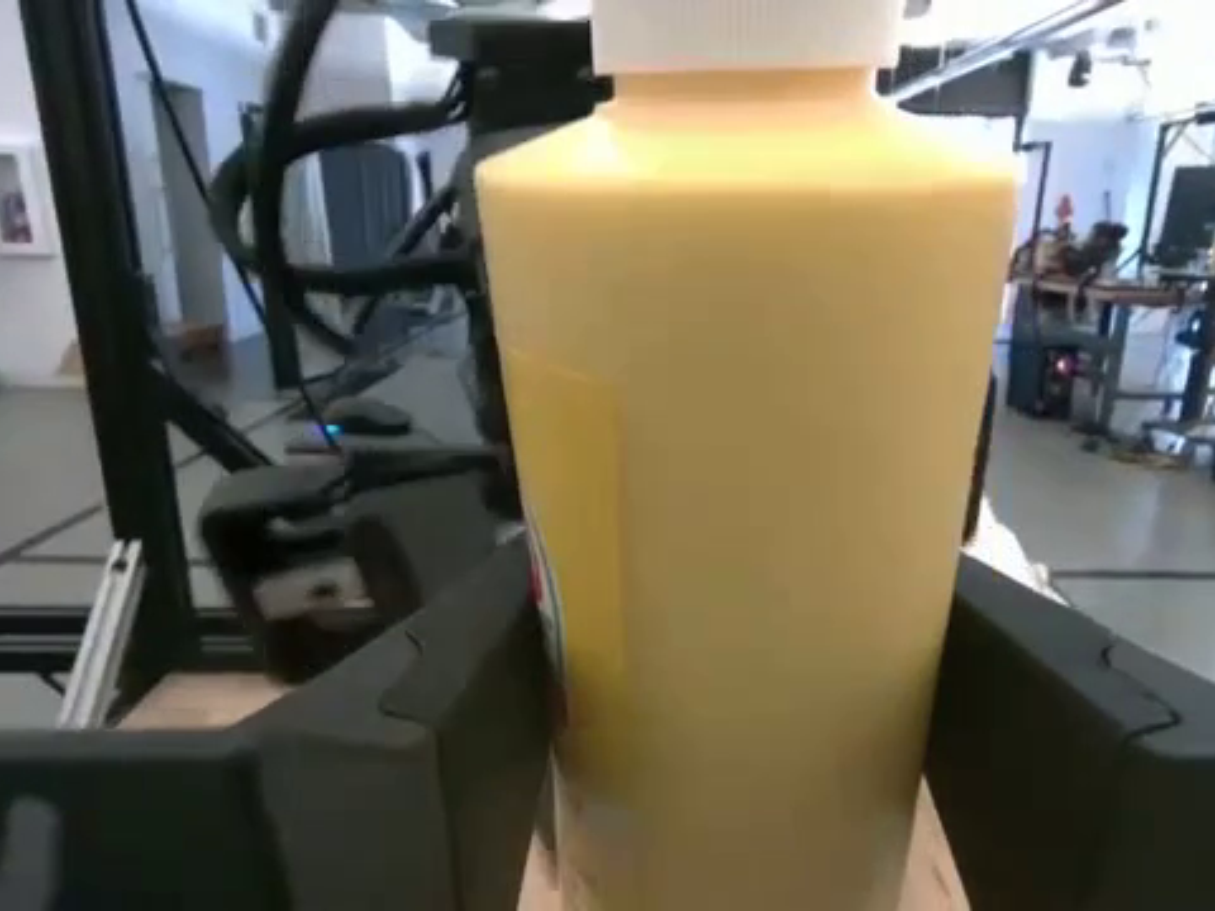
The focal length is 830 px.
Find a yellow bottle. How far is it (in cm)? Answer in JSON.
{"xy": [750, 231], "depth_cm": 5.9}
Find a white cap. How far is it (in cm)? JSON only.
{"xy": [737, 46], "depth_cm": 6.0}
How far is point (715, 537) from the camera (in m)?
0.069
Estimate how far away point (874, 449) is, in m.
0.067
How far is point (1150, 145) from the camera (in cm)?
472.2
